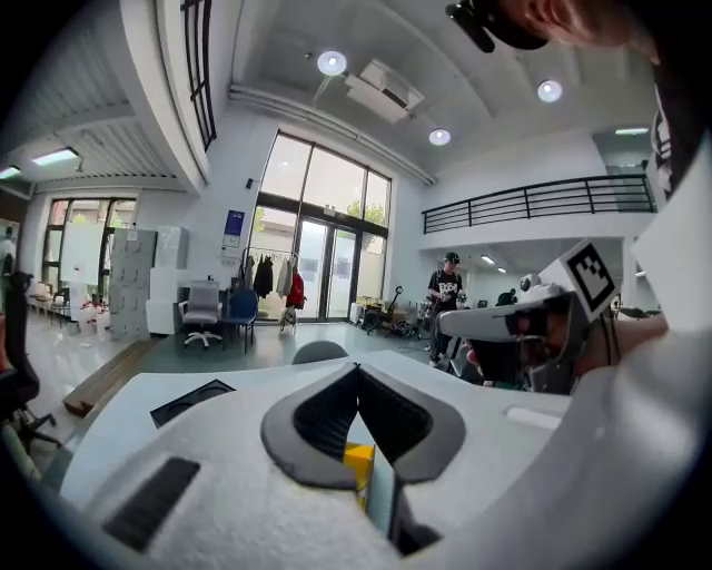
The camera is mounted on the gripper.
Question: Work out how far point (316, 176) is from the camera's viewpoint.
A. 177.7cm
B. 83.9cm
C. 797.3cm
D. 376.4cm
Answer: D. 376.4cm

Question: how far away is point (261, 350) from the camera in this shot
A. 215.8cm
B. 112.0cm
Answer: A. 215.8cm

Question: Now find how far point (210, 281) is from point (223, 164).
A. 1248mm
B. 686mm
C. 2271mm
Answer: C. 2271mm

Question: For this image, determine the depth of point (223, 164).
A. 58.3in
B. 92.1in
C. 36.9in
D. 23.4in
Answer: B. 92.1in

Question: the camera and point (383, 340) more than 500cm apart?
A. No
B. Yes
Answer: A. No

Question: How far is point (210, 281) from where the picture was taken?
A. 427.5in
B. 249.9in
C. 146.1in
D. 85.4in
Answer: D. 85.4in

